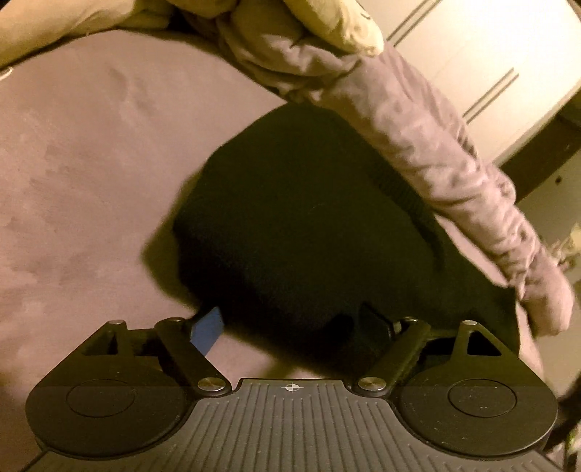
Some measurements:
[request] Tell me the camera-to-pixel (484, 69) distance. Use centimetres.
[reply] around 130 cm
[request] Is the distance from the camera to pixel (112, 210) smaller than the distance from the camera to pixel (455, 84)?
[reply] yes
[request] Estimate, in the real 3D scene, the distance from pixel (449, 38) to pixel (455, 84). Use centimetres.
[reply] around 36 cm
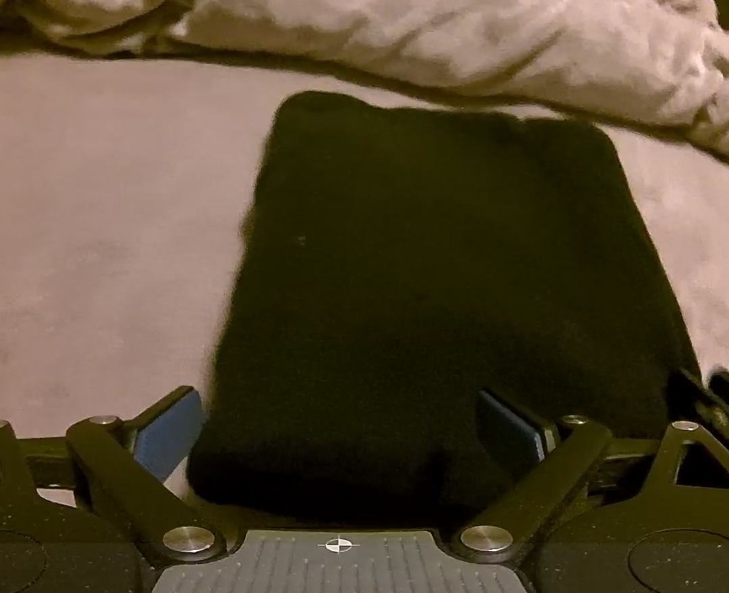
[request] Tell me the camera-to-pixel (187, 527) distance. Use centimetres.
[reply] around 6 cm
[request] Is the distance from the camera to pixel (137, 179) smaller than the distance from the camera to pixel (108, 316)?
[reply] no
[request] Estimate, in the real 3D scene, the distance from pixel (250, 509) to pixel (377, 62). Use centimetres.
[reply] around 43 cm
